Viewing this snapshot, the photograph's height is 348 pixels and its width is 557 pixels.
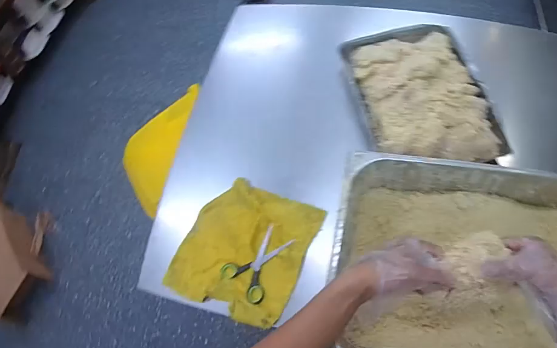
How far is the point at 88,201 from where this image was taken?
1.880 meters

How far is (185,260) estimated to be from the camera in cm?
73.2

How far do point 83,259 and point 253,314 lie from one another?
4.903 feet

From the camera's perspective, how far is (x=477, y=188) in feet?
1.831

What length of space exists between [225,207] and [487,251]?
0.502m

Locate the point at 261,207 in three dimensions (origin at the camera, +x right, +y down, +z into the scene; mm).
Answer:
(-33, 64, 721)

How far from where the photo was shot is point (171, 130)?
129.6 centimetres

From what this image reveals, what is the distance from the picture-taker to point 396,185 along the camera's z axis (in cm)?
63.6

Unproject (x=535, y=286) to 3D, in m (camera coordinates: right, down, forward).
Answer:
(0.299, 0.140, 0.351)

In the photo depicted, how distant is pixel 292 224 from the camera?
2.293 ft

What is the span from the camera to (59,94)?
2166 mm

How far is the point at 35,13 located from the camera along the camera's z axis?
220.3cm

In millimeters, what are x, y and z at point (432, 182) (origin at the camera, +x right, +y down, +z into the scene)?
(253, 15, 579)

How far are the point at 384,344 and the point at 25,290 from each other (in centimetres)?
209.8

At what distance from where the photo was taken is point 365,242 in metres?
0.619

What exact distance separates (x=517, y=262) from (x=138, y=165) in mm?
1181
